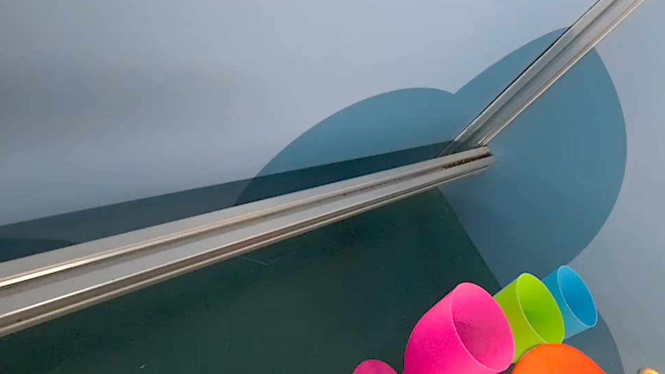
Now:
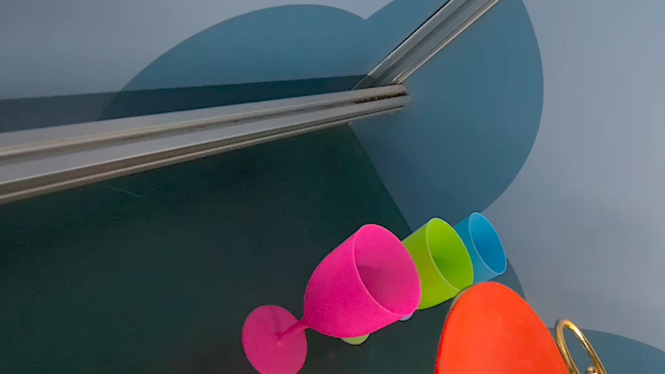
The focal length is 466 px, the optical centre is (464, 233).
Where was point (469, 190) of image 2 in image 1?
[555, 243]
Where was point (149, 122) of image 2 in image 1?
[278, 201]
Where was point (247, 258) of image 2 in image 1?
[353, 317]
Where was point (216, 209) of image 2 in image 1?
[327, 272]
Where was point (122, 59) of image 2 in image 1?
[260, 151]
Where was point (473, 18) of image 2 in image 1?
[553, 79]
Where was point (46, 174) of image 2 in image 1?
[204, 251]
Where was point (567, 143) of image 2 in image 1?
[654, 192]
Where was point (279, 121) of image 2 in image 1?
[380, 191]
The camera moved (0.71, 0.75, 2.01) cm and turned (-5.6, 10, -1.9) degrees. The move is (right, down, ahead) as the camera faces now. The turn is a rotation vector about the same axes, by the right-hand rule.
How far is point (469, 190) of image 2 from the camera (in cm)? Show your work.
In image 1: (555, 243)
Lens distortion: small
With the camera's turn undone = (555, 243) rotated by (5.6, -10, 1.9) degrees = (473, 199)
Shift in y = 199 - 190 = 9 px, too small to triangulate
Depth by eye ≈ 78.5 cm
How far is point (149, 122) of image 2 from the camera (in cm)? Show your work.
In image 1: (278, 201)
Lens distortion: small, but non-square pixels can throw off triangulation
Depth by eye ≈ 35.8 cm
